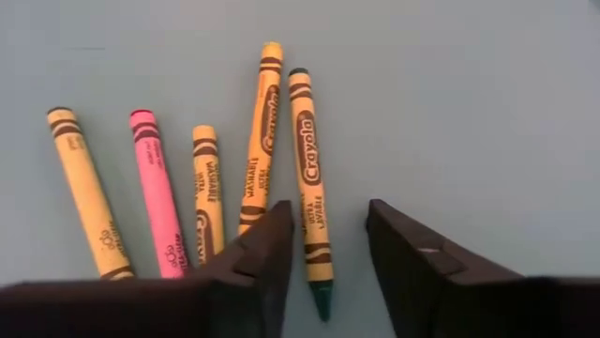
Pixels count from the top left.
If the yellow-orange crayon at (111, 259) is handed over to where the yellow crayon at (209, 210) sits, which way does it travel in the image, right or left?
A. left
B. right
B
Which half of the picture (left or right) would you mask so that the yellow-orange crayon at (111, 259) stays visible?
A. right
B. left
A
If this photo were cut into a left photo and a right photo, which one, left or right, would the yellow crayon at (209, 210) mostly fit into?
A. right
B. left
B
